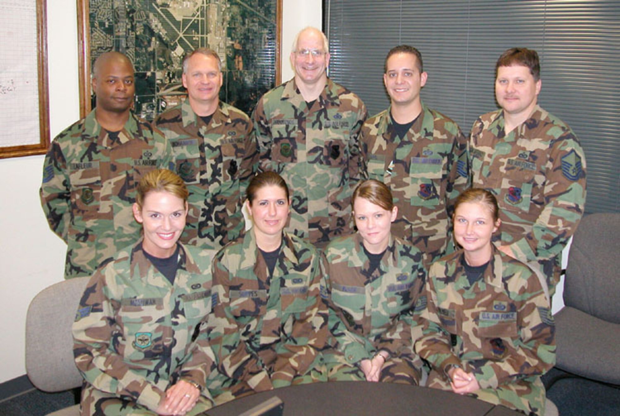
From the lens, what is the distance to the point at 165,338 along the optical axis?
2.38 meters

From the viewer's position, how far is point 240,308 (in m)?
2.66

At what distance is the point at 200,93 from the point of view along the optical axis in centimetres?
337

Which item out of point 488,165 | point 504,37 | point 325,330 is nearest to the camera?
point 325,330

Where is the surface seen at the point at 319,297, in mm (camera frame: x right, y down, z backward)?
(43, 405, -2762)

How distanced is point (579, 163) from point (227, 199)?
1.89m

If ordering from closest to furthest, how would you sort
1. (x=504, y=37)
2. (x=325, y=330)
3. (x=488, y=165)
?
1. (x=325, y=330)
2. (x=488, y=165)
3. (x=504, y=37)

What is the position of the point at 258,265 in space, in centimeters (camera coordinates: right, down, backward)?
(-23, 25, -270)

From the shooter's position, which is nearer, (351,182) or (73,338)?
(73,338)

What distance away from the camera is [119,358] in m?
2.29

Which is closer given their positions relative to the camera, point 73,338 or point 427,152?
point 73,338

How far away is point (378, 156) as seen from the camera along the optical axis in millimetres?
3389

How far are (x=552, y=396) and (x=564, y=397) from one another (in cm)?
6

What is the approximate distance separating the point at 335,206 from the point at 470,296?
122cm

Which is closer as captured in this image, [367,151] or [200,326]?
[200,326]

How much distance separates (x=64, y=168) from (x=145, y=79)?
0.88 metres

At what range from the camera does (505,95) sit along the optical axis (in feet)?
9.95

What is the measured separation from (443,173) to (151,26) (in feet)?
6.32

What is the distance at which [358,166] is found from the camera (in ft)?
11.9

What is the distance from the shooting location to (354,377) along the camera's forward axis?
2510 mm

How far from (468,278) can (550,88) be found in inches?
68.8

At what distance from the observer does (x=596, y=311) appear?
3316mm

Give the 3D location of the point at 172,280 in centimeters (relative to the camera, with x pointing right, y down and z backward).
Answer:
(-55, 29, -243)
